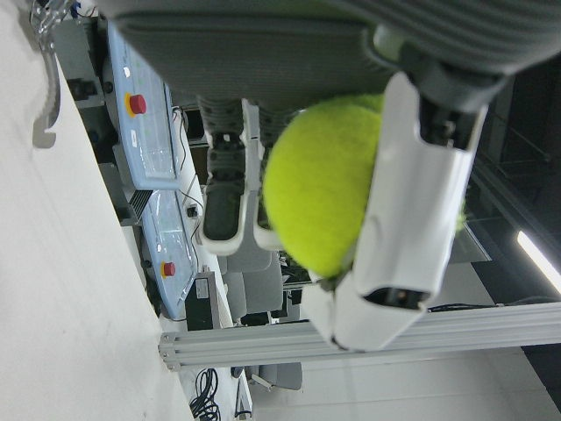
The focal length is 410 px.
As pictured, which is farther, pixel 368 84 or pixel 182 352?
pixel 182 352

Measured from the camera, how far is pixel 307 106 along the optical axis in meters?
0.11

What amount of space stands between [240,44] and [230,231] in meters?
0.10

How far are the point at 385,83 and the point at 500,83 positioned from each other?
3.0cm

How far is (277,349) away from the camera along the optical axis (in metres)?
0.63

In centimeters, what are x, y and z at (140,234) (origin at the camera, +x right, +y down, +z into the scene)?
(-28.5, 5.2, 81.7)

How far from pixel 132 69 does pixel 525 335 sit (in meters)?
0.71

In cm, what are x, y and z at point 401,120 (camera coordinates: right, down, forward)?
(2.3, -1.7, 8.0)

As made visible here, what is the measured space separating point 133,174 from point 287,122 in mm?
508

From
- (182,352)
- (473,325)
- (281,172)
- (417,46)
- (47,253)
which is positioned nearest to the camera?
(417,46)

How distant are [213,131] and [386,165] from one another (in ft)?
0.32

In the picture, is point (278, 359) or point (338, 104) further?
point (278, 359)

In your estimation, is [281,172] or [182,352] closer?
[281,172]

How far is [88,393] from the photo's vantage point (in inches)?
17.55

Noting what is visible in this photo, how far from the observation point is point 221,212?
17.6cm

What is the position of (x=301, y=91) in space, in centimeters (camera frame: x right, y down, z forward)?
(0.5, -2.9, 9.9)

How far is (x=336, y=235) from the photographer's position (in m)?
0.11

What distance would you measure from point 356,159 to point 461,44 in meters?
0.04

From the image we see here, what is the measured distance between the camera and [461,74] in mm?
70

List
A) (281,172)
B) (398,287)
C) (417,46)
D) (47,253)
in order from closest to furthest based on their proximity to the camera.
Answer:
(417,46)
(398,287)
(281,172)
(47,253)

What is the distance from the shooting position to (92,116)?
68.0cm

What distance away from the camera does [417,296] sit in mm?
92

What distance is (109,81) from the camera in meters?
0.59
